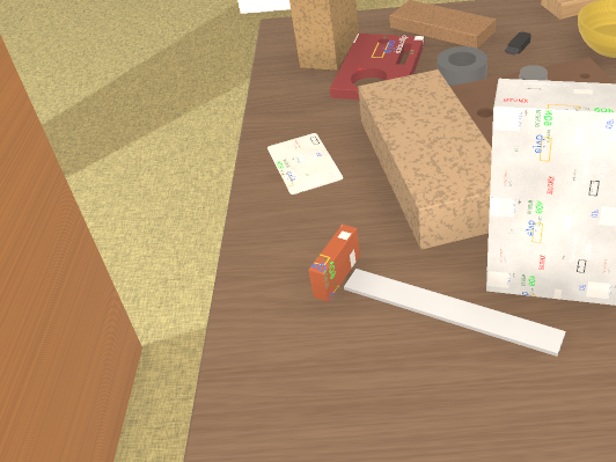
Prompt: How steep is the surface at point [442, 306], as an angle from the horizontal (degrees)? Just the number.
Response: 0

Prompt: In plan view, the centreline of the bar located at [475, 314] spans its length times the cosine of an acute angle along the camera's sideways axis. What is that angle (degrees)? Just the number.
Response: 30

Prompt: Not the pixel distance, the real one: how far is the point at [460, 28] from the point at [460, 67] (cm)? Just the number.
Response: 9.3

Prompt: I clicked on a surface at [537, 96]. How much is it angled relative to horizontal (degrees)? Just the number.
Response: 0

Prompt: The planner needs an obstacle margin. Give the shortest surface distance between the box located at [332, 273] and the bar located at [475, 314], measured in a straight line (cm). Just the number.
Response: 0.5

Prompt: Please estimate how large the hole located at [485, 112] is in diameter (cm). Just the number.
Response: 1.6

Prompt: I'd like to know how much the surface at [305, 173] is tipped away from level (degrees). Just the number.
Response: 0

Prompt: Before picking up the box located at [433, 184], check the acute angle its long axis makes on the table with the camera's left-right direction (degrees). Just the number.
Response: 79

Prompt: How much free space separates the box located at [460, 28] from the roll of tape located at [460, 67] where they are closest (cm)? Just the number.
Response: 2.9

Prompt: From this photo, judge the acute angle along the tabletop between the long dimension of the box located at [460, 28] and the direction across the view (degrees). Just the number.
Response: 38

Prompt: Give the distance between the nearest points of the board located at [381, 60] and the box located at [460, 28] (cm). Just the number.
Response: 1.8

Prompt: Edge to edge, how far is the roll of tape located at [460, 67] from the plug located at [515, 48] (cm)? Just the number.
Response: 3.5

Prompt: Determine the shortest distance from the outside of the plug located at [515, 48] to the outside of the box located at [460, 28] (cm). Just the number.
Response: 3.3

